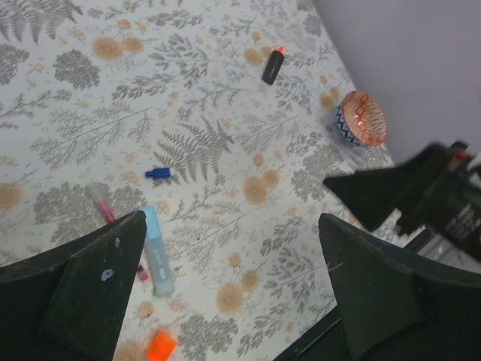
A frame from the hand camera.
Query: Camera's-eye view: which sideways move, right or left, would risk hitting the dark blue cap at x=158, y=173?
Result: Left
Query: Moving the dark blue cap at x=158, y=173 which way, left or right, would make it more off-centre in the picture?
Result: Left
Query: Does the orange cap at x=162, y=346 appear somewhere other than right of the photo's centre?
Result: Yes
